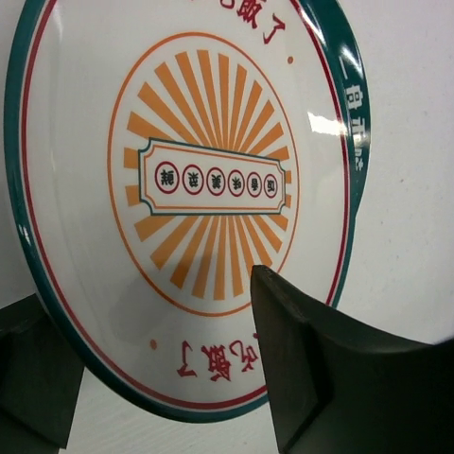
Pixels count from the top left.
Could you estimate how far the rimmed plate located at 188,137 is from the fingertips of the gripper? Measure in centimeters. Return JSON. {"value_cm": 5.4}
